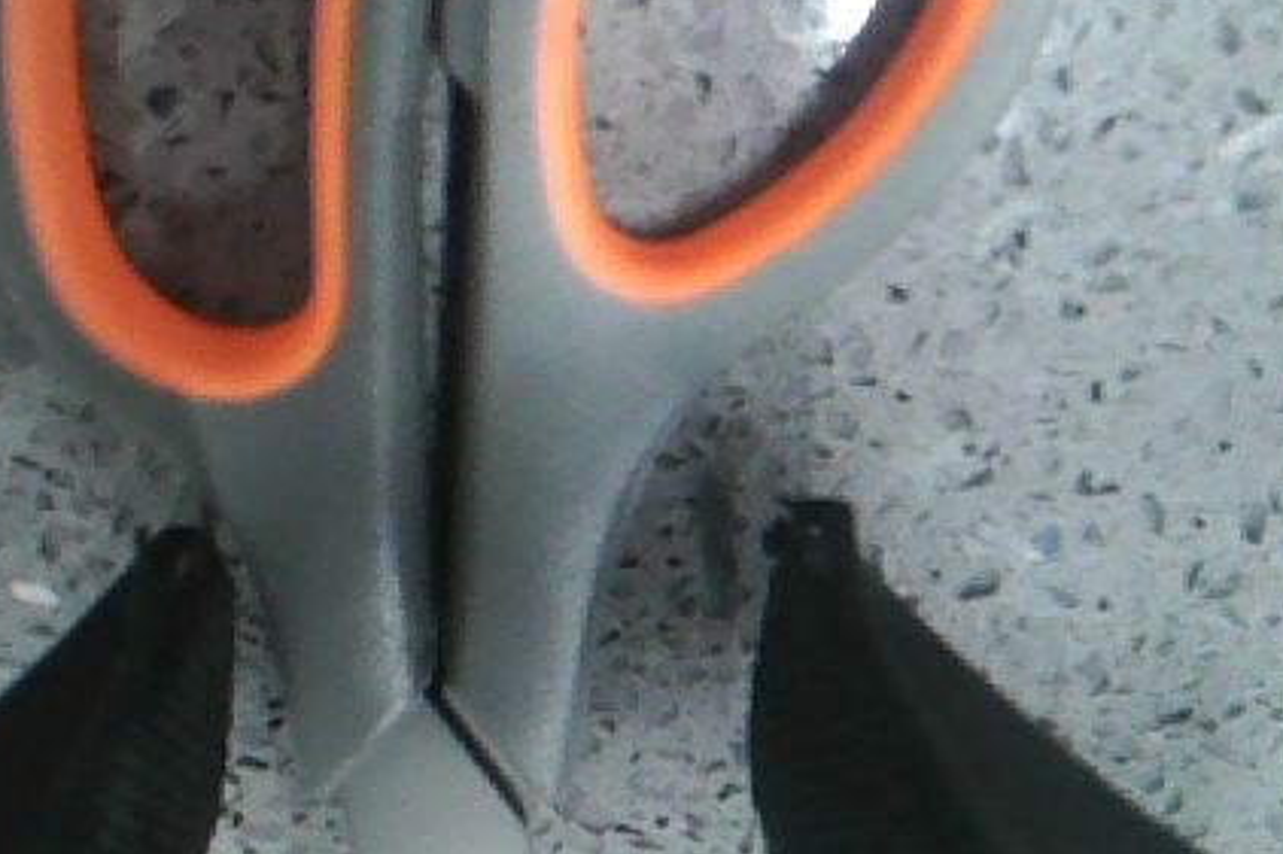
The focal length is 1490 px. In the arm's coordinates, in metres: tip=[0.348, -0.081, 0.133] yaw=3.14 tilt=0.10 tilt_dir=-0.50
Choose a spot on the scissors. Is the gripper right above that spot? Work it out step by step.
Scissors: at (421, 551)
Spot straight below the gripper: (502, 584)
Error right in the image ≈ -0.007 m
Error up in the image ≈ 0.002 m
Image right, in the arm's axes = (cos(yaw), sin(yaw)) = (cos(3.14), sin(3.14)) = (-1.000, 0.002)
Image up, in the arm's axes = (-sin(yaw), cos(yaw)) = (-0.002, -1.000)
Move = error right × image right + error up × image up = -0.007 × (-1.000, 0.002) + 0.002 × (-0.002, -1.000) = (0.007, -0.002) m
New position = tip + move = (0.348, -0.081) + (0.007, -0.002) = (0.355, -0.083) m
Distance to move = √(0.007² + (-0.002)²) = 0.007 m
Lined up (within 0.02 m)? 0.007 < 0.02, so yes
